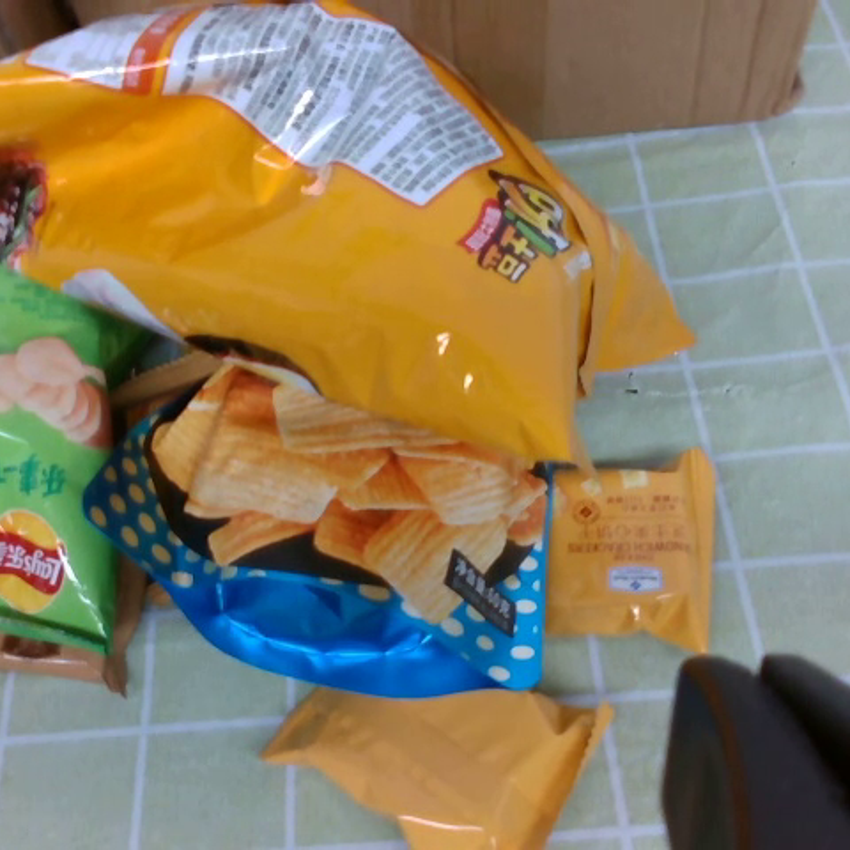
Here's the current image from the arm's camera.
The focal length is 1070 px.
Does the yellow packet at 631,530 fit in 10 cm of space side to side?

yes

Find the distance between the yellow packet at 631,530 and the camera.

32.2 cm

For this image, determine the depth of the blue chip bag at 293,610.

30.3 cm

